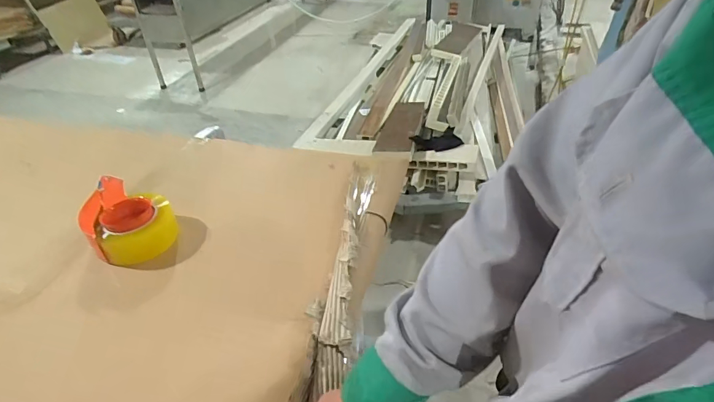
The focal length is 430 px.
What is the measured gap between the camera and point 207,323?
590 millimetres

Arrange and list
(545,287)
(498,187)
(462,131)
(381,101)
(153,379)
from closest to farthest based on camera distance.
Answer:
(545,287), (498,187), (153,379), (462,131), (381,101)

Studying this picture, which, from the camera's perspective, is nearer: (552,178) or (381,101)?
(552,178)

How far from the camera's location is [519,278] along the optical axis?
0.326 meters

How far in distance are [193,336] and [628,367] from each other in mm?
516

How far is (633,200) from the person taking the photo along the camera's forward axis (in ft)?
0.624

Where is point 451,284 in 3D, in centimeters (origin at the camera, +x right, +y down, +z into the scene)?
(7.9, 7.0, 35.8)

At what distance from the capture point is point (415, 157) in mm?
1573

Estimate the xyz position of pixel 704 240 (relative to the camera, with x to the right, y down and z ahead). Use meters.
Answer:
(0.137, 0.016, 0.169)

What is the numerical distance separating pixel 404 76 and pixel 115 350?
2018mm

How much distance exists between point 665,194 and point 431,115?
163.5 centimetres

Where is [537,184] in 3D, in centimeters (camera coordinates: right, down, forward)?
(12.9, -1.2, 30.5)

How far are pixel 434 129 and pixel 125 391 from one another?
149.1 centimetres

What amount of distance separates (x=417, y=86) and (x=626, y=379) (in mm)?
2163

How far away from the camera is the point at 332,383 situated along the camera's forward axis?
491 millimetres

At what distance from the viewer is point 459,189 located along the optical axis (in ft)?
5.280

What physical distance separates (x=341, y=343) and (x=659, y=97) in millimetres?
425

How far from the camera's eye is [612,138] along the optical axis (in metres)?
0.205

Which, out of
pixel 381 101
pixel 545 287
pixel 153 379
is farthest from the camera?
pixel 381 101

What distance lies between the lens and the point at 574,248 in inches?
9.97

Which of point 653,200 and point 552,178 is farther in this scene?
point 552,178

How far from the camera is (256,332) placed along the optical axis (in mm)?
571

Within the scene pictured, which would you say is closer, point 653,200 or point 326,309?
point 653,200
